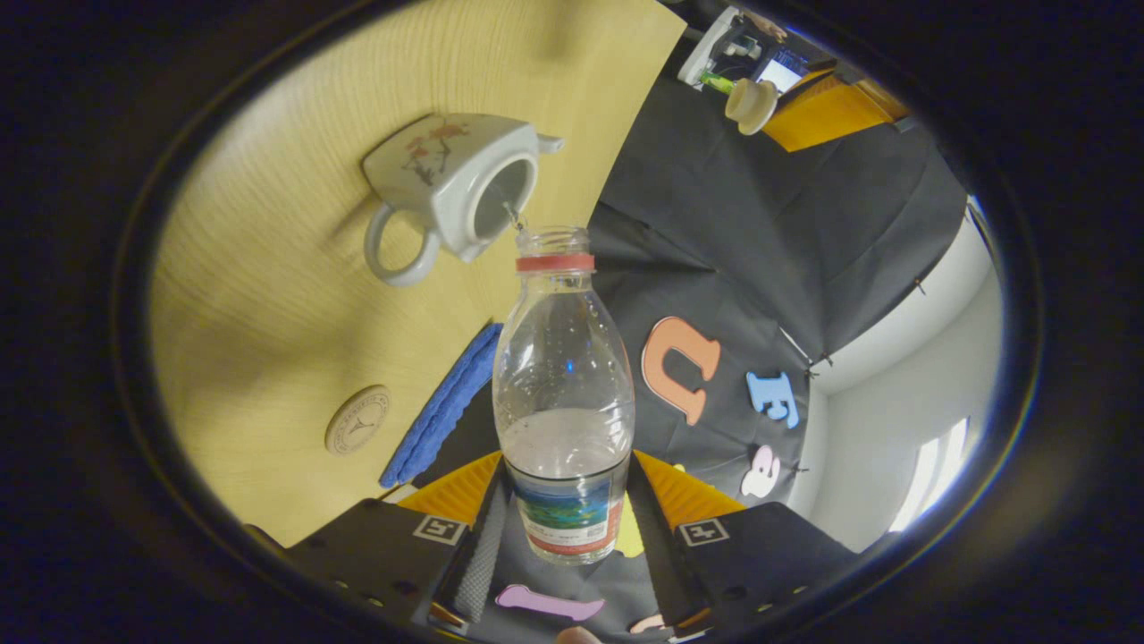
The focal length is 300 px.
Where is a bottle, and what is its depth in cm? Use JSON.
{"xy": [561, 372], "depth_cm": 10.0}
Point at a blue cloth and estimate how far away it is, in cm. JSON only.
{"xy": [447, 399], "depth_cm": 38.5}
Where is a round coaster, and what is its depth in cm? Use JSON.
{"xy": [355, 423], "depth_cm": 21.8}
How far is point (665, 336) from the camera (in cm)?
76.9
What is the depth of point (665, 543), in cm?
7.0
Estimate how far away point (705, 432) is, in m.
0.765
